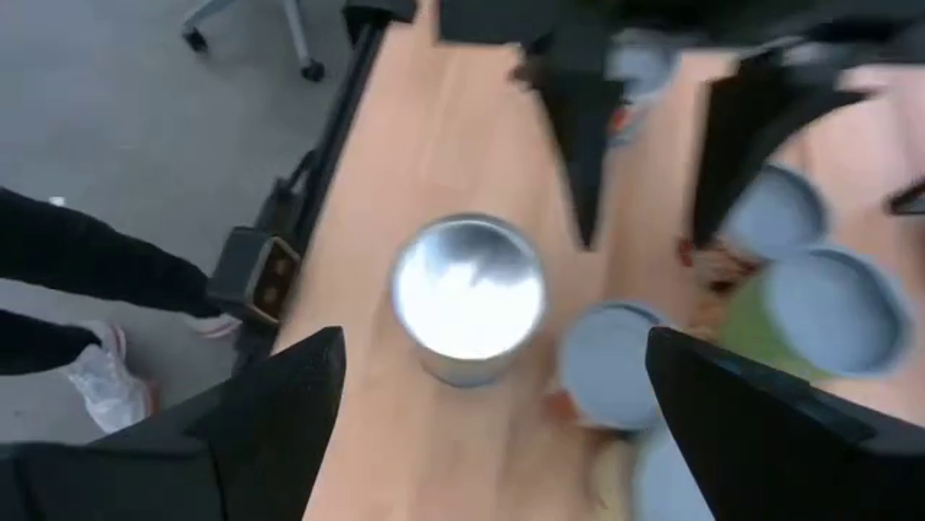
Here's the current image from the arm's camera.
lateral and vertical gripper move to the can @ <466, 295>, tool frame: left 8 millimeters and down 24 millimeters
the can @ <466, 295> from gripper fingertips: 82 millimeters
